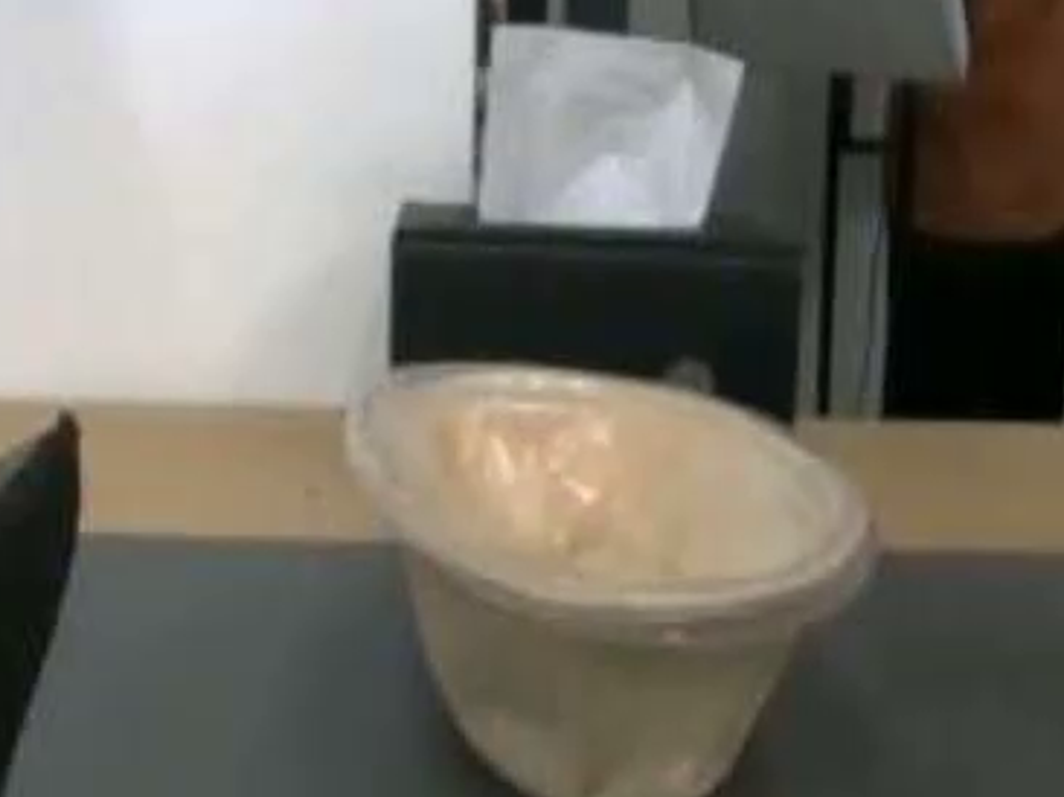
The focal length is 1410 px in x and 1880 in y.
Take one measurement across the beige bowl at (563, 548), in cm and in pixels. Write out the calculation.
True size: about 15.6 cm
Opposite edges: (359, 404), (768, 693)
Size in the image = sqrt((768 - 359)^2 + (693 - 404)^2) = 501 px
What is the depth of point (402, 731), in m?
0.442
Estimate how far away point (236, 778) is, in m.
0.413
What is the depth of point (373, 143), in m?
0.803
